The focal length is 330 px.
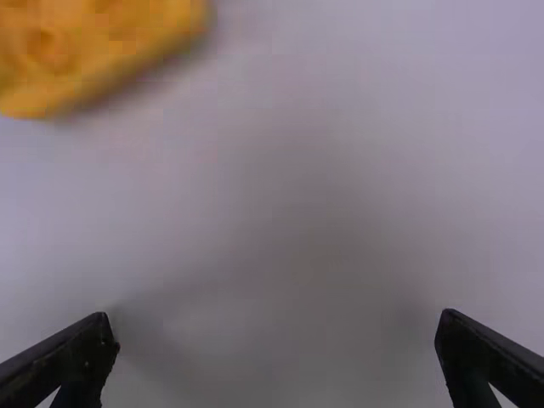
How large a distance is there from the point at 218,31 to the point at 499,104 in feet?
0.257

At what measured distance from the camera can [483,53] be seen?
88mm

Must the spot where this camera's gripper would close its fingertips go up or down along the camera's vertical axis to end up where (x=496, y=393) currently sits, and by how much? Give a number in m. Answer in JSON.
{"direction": "down", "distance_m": 0.018}

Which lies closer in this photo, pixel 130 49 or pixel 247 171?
pixel 130 49

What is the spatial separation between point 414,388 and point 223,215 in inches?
3.12

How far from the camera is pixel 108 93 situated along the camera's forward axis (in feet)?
0.286

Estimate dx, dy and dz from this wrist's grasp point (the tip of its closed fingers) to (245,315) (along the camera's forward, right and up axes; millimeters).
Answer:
(2, -9, 3)

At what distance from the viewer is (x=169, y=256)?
94mm

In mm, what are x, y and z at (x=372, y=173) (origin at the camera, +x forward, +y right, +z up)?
(92, 28, 9)

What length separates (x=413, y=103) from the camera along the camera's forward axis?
0.090 m

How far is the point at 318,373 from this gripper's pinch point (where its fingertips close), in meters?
0.021

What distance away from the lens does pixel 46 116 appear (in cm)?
7.7

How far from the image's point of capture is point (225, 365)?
0.099m

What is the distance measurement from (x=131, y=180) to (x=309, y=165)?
0.049 m

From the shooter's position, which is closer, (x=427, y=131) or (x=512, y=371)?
(x=512, y=371)

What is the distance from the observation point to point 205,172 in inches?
3.58

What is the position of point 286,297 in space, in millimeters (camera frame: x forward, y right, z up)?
(97, 4, -26)

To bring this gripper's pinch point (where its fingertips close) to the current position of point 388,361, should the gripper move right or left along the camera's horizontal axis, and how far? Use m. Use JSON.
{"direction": "right", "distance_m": 0.034}

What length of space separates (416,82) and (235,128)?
0.166 ft

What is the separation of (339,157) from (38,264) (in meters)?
0.090

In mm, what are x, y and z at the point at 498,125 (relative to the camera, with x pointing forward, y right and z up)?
(91, 62, 23)

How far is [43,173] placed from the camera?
90 millimetres

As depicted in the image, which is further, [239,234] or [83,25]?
[239,234]

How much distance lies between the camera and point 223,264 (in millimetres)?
95
